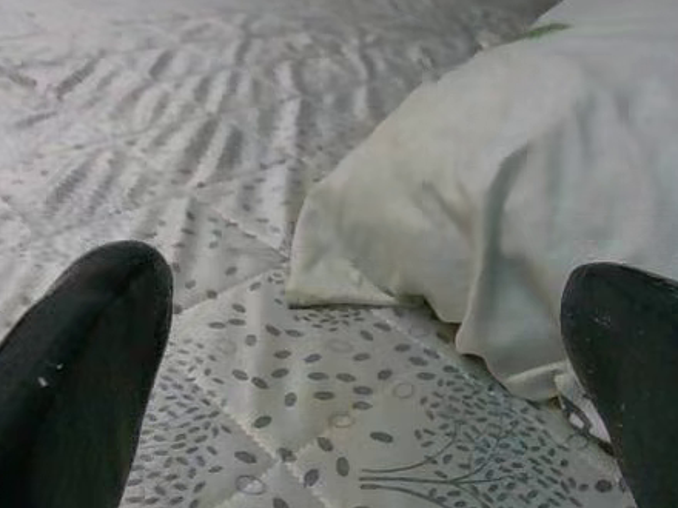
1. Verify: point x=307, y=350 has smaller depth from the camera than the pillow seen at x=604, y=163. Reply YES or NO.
NO
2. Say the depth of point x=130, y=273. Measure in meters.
Depth: 0.086 meters.
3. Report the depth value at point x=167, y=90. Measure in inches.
Somewhere near 22.8 inches.
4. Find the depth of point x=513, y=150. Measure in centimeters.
27.1 centimeters.
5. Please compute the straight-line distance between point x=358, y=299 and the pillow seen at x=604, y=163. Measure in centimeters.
Approximately 14.3 centimeters.
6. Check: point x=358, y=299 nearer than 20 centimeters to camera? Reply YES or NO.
NO
